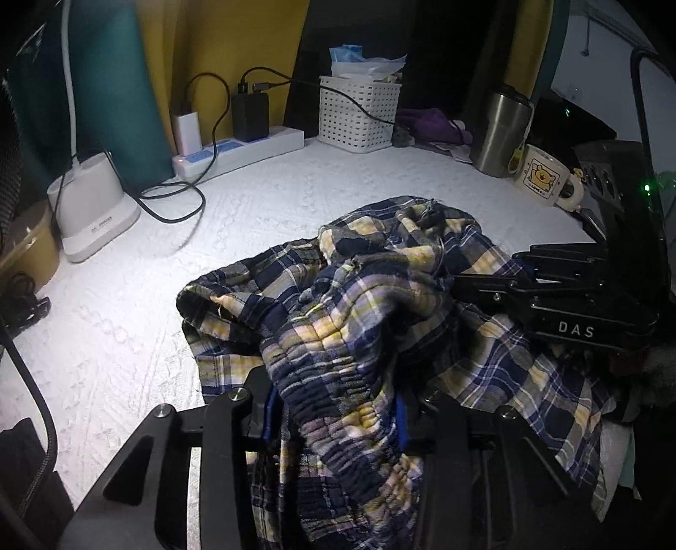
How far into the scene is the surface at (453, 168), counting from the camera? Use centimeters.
Approximately 36.5 centimeters
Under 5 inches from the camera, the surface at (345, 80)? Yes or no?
No
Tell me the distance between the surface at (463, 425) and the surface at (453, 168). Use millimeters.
Approximately 409 millimeters
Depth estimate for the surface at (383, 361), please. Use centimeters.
Approximately 8.8 centimeters
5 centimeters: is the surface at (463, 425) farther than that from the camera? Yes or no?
Yes
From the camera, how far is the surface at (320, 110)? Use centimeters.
Approximately 35.0 centimeters
